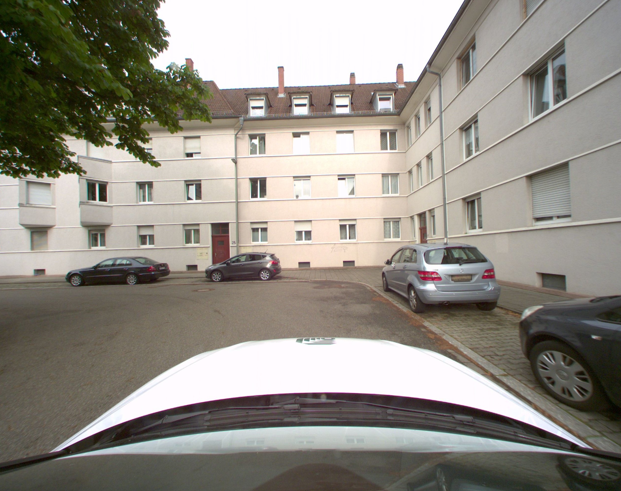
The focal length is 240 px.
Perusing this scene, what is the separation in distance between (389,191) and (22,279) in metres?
24.9

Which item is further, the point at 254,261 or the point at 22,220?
the point at 22,220

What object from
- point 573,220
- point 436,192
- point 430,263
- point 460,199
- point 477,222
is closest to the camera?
point 430,263

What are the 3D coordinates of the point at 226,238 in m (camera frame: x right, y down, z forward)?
(-5.86, -0.48, 16.70)

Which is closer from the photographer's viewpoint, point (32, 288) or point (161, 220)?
point (32, 288)

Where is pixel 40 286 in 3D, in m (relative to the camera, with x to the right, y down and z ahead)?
(-14.56, 2.18, 13.04)

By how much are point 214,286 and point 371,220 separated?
10.7 metres

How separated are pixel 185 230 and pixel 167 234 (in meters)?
1.16

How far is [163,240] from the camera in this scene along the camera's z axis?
16.6 metres

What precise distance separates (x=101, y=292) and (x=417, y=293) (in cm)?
1204

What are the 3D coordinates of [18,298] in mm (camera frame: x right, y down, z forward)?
(-11294, 2010, 9363)

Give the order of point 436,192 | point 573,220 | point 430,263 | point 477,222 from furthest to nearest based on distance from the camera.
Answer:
1. point 436,192
2. point 477,222
3. point 573,220
4. point 430,263

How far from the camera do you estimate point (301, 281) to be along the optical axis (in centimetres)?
1148

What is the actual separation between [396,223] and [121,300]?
50.2 ft

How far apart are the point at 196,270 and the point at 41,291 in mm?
7098

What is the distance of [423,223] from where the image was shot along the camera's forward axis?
1490 centimetres

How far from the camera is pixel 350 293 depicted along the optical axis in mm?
7917

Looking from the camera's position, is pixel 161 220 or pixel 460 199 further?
pixel 161 220

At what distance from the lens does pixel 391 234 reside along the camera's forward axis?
16.4 metres

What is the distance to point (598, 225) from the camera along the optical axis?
17.3ft

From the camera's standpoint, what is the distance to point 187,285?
1160cm

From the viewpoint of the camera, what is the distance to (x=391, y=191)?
54.3 feet

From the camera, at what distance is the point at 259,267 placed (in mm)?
12319
